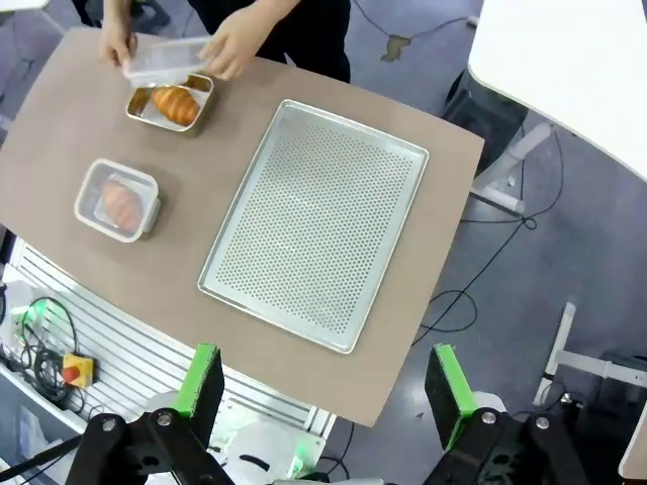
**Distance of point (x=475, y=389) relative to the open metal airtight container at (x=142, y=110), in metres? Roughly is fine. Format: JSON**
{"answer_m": 1.61}

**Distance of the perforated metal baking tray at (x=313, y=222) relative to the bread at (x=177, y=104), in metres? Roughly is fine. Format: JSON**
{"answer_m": 0.37}

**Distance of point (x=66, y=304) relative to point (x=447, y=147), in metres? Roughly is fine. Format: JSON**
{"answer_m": 1.01}

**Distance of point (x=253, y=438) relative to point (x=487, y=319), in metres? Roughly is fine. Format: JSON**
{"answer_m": 1.19}

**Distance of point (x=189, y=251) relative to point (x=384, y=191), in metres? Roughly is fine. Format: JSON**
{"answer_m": 0.38}

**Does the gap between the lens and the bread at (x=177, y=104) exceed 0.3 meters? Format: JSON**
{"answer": true}

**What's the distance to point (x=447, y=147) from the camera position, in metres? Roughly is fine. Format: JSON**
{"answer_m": 0.67}

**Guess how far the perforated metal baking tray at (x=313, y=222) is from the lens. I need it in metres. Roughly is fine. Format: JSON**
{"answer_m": 0.66}

